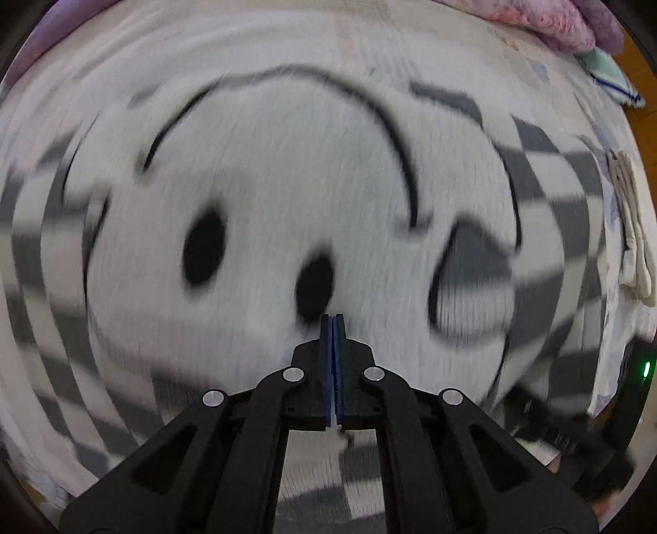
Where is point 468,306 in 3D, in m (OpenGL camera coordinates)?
(0.076, -0.022, -0.121)

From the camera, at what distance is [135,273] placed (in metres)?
0.102

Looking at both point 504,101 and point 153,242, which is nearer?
point 153,242

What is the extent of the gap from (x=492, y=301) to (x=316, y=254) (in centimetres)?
10.5

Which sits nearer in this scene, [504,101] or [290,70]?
[290,70]

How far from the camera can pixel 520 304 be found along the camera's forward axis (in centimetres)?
12.9

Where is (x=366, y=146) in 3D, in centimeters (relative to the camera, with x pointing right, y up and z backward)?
(2.0, 6.2, -11.9)

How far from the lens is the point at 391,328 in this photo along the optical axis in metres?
0.114

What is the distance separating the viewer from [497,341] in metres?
0.124

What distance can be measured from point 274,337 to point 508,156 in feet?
0.634

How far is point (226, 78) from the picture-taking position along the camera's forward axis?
11.6 centimetres

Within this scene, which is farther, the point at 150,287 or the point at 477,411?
the point at 150,287

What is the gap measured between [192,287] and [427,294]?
0.373 feet

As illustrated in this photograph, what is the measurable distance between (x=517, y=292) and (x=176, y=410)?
0.700 ft

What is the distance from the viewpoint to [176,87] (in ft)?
0.368

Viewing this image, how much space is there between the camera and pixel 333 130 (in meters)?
0.118

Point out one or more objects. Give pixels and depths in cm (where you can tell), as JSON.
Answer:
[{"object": "fluffy grey-and-white checkered sweater", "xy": [267, 197], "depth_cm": 11.1}, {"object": "pale cloth", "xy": [632, 229]}, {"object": "pink blanket", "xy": [554, 20]}]

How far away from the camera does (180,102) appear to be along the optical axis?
0.111 meters
